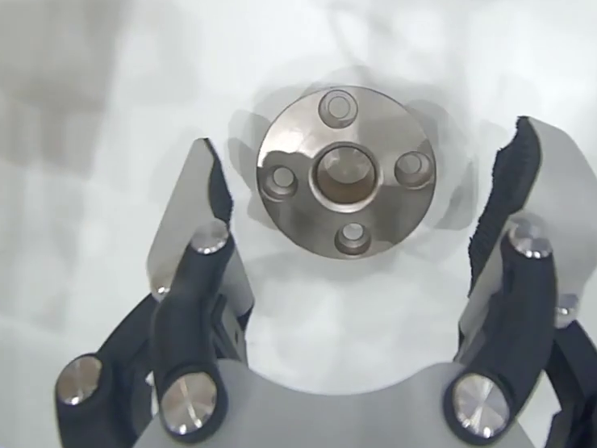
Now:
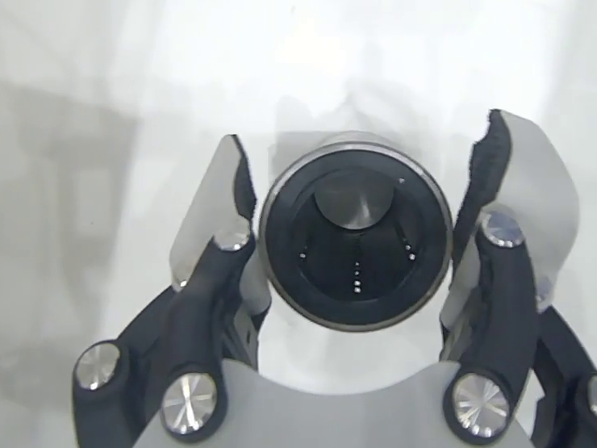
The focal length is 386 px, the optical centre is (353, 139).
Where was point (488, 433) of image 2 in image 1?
on the gripper
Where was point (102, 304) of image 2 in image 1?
[121, 21]
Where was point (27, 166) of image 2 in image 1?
out of view
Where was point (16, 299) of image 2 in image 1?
[9, 11]
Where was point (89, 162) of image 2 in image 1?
out of view
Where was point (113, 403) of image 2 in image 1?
on the gripper
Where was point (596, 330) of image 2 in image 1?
out of view
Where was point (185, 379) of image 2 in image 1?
on the gripper
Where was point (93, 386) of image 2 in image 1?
on the gripper
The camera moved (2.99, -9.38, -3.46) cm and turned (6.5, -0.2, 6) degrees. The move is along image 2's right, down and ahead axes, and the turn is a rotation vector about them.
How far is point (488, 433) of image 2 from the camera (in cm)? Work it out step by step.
Same point in image 1: it moves with the camera, so can't triangulate
Depth ≈ 5.2 cm
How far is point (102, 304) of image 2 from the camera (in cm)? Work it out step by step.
Same point in image 1: (121, 21)
Lens distortion: too large to triangulate
Depth ≈ 17.2 cm
